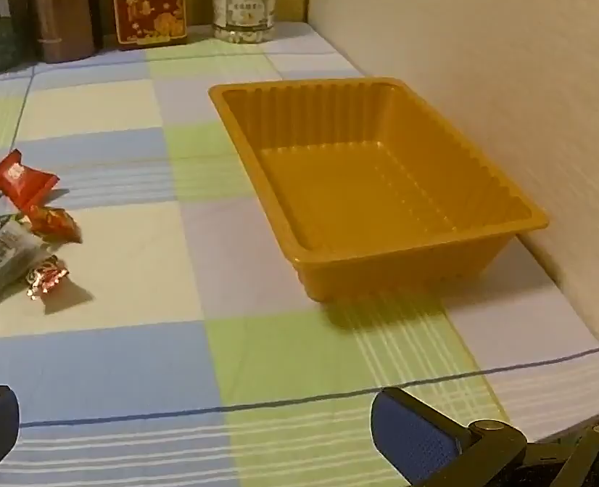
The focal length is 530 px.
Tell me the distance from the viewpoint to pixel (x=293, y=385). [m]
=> 0.331
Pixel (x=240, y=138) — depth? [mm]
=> 434
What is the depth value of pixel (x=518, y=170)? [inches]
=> 18.6
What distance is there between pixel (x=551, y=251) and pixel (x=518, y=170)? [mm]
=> 81
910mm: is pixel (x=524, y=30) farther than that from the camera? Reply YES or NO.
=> NO
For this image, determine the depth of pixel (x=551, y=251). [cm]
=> 43.9
